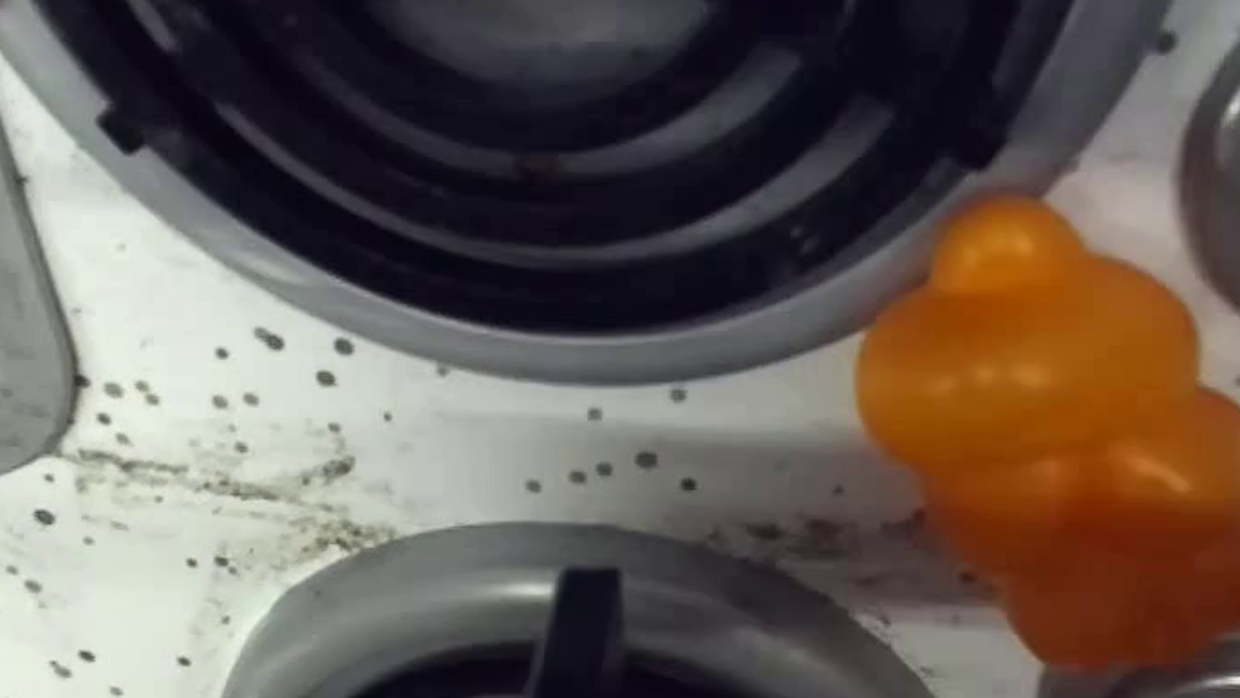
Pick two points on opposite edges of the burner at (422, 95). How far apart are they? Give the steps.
Actual span: about 12.3 cm
Endpoints: (42, 95), (1114, 95)
Apparent span = 1114 - 42 = 1072 px
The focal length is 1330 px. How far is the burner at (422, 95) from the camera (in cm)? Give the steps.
Distance from the camera = focal length * actual span / apparent span = 1330 * 12.3 / 1072 = 15.3 cm
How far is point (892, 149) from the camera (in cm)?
14.5
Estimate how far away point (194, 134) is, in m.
0.152
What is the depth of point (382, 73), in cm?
14.8
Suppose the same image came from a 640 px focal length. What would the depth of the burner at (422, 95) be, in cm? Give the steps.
Distance from the camera = focal length * actual span / apparent span = 640 * 12.3 / 1072 = 7.3 cm
